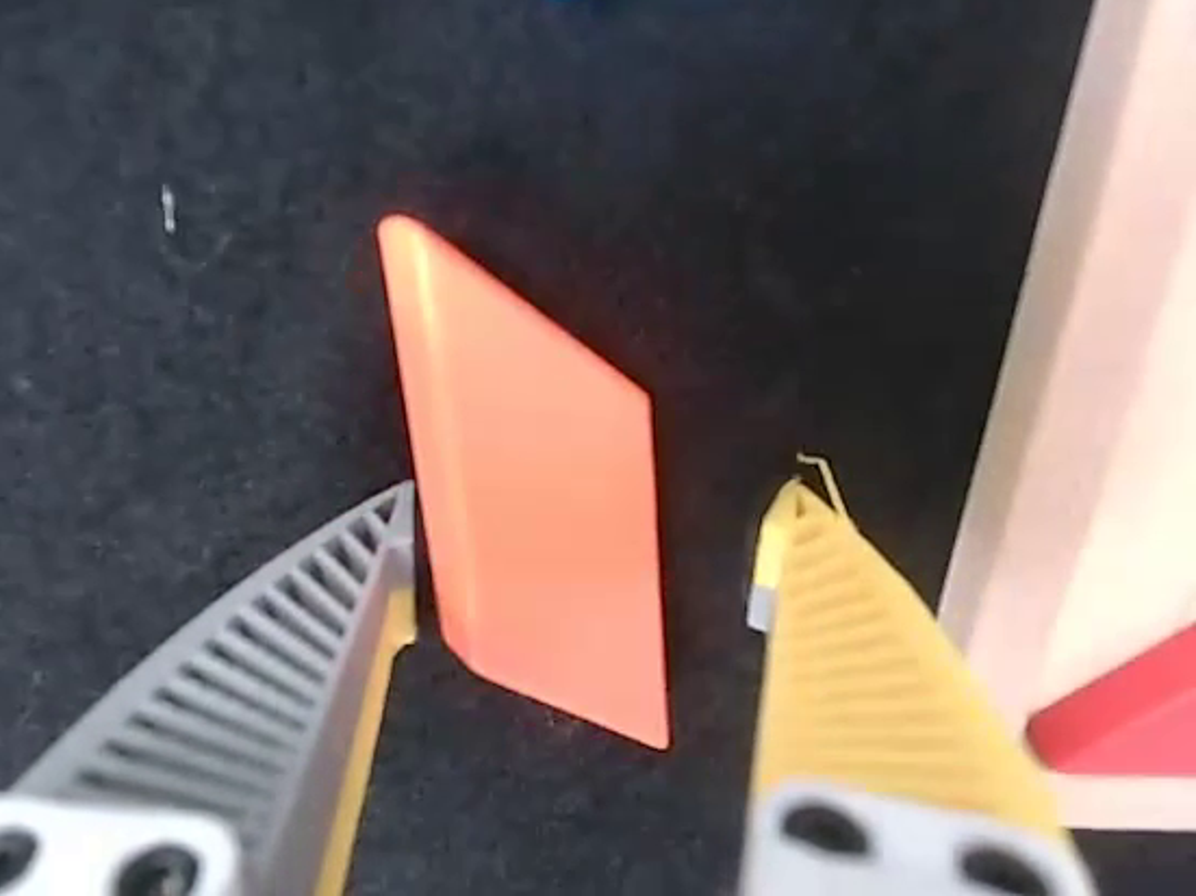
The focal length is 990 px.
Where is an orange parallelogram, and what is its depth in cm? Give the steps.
Position in the image: (528, 428)
Opposite edges: (422, 499), (651, 462)
Size in pixels = √((651 - 422)² + (499 - 462)²) = 232 px
Real size ≈ 2.5 cm
Distance from the camera = focal length · real size / size in pixels = 990 · 2.5 / 232 = 10.7 cm
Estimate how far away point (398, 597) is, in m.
0.111
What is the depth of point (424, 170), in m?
0.095
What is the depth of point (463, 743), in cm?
13.0
